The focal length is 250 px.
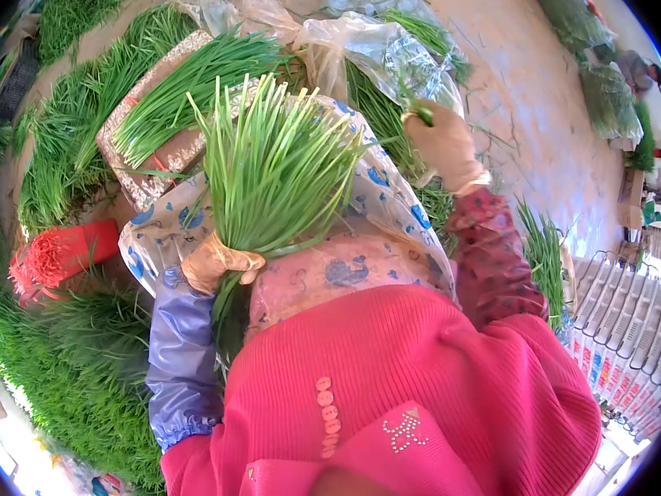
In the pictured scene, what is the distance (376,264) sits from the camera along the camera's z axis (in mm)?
310

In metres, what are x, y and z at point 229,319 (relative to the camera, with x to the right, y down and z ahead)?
(-0.152, 0.109, 0.354)

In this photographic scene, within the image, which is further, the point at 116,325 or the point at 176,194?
the point at 116,325

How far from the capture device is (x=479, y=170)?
0.272m

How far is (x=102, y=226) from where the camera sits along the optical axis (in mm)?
636

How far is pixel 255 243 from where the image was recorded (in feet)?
1.008

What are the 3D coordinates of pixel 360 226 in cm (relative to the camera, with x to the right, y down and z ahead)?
(4.5, -3.2, 37.6)

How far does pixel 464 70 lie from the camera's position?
2.504 ft

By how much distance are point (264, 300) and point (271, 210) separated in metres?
0.113

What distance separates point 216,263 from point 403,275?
22.9 cm

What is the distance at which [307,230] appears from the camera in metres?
0.351

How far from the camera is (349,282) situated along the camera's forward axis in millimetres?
285

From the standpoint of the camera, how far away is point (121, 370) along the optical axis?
412 millimetres

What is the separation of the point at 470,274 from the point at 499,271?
40 mm

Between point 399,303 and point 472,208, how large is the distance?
0.513ft

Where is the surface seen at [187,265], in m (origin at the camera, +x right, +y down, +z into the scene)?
(-0.184, 0.024, 0.289)

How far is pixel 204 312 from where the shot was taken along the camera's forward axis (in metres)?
0.297

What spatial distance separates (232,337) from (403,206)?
0.340m

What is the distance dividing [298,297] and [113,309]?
674mm
